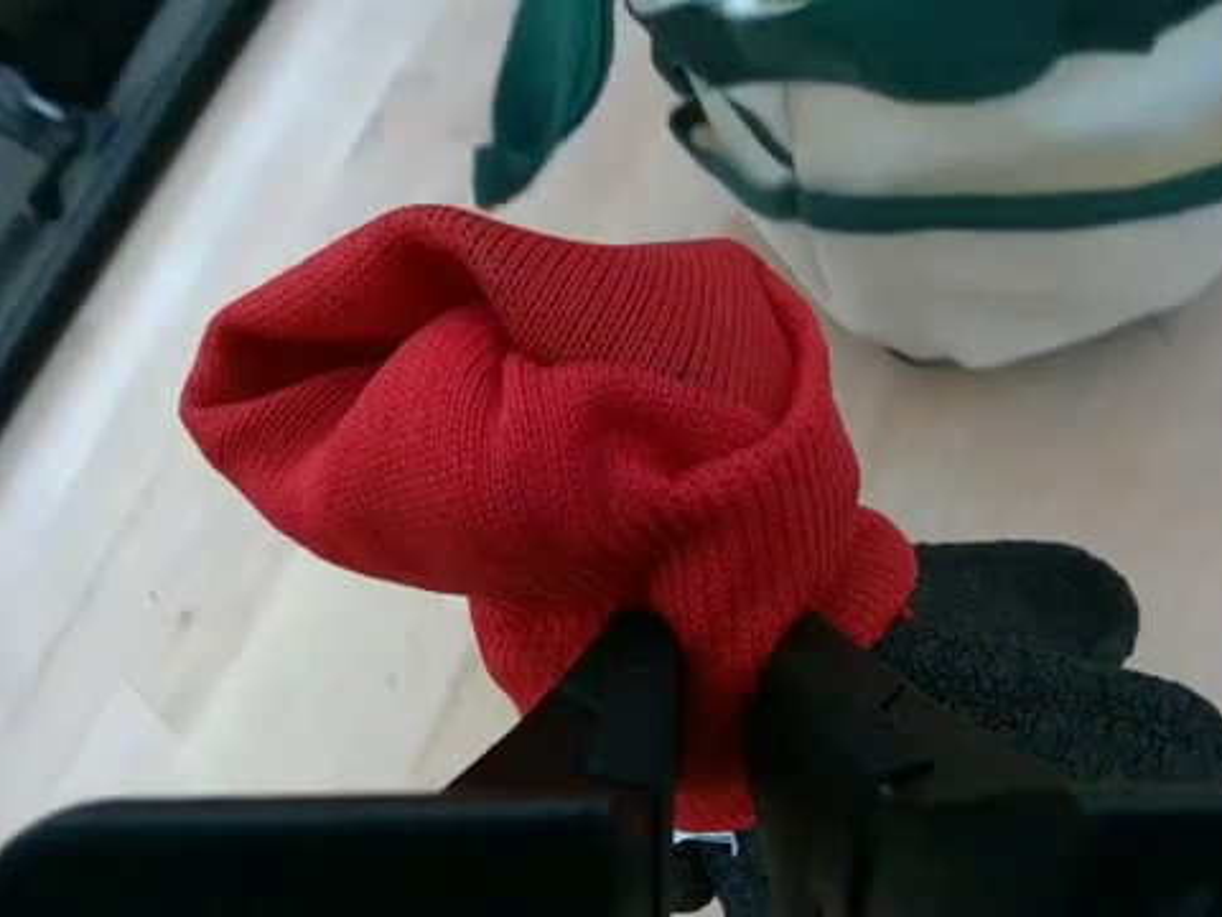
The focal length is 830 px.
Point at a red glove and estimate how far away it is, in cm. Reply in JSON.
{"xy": [556, 436], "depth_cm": 8.1}
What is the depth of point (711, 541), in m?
0.083
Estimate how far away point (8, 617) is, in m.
0.368
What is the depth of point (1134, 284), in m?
0.191
